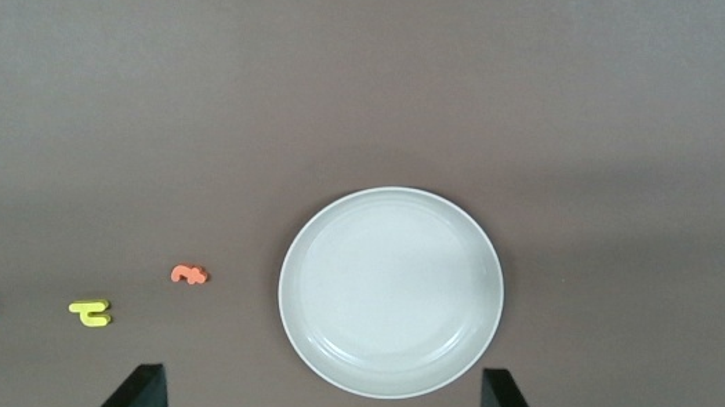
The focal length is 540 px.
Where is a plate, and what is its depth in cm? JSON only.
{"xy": [392, 287], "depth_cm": 49.0}
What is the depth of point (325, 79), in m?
0.462
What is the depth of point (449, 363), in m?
0.491
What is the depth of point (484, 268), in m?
0.477
